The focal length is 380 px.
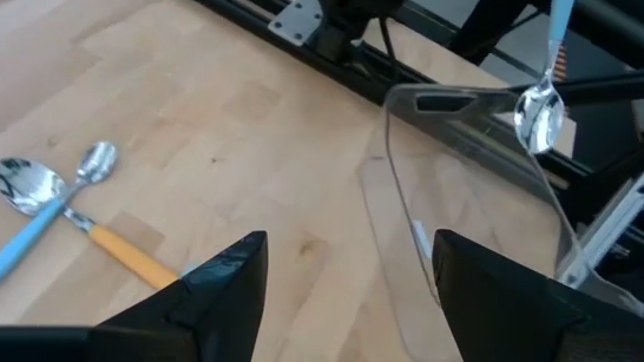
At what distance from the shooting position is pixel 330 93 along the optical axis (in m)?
0.486

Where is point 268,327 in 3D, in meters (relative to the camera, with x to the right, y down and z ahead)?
(-0.047, 0.126, 0.327)

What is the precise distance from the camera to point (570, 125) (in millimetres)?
580

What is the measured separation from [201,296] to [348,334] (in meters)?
0.303

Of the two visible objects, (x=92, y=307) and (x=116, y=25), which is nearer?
(x=92, y=307)

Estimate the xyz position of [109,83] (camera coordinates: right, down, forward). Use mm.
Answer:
(-232, -106, 407)

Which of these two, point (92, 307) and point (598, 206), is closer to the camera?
point (92, 307)

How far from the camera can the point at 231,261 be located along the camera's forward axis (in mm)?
83

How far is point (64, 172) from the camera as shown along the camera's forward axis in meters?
0.345

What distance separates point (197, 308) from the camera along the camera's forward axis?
0.205ft

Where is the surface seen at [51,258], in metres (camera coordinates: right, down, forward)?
(-0.225, 0.065, 0.307)

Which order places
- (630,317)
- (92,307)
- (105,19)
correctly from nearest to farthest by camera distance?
(630,317) → (92,307) → (105,19)

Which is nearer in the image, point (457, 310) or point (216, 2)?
point (457, 310)

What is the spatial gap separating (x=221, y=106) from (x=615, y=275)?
1.774 ft

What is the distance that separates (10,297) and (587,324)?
1.213 ft

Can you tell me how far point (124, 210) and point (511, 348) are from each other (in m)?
0.348

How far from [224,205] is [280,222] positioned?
5.7 centimetres

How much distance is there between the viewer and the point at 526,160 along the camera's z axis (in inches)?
19.46

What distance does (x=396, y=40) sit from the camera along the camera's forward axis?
0.573 m

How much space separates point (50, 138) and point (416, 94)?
362mm

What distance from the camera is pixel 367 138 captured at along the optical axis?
1.525ft

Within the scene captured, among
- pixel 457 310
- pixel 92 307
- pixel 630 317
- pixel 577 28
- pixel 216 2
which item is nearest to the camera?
pixel 630 317

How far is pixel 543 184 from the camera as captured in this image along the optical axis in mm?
483
